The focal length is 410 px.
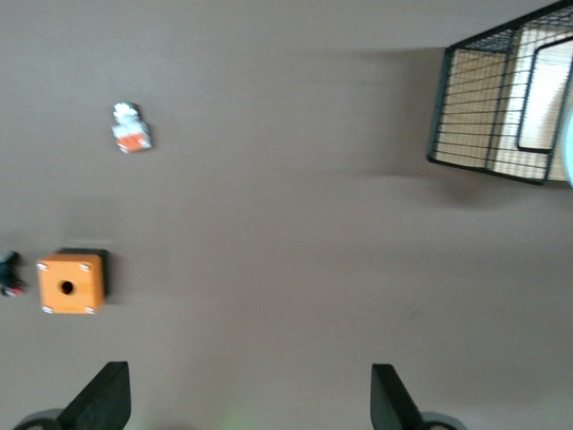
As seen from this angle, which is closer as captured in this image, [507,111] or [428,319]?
[507,111]

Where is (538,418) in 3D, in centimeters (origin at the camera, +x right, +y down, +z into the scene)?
(45.2, 36.6, 72.6)

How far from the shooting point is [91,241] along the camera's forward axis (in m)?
0.608

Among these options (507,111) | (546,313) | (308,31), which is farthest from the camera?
(546,313)

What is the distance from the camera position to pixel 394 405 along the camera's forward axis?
11.9cm

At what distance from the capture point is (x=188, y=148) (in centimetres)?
58.8

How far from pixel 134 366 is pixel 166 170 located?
1.081ft

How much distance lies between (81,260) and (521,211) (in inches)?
25.84

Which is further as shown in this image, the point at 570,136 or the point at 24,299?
the point at 24,299

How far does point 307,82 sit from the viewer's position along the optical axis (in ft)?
1.898

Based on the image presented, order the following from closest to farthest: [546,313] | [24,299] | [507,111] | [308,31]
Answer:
[507,111] → [308,31] → [24,299] → [546,313]

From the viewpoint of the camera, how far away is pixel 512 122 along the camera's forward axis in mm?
446

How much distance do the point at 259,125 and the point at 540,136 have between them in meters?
0.345

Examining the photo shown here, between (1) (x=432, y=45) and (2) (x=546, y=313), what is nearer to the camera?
(1) (x=432, y=45)

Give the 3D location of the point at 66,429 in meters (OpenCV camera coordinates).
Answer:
(-0.060, 0.059, 0.107)

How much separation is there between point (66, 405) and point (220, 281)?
35.0cm

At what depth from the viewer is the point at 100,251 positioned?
0.612 metres

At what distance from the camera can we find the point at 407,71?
0.583 metres

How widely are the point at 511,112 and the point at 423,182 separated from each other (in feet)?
0.619

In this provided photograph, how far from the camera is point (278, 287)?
0.642 meters

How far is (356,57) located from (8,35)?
0.468 meters

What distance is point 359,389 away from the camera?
69.1cm

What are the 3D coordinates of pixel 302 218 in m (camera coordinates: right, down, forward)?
(0.024, 0.005, 0.620)
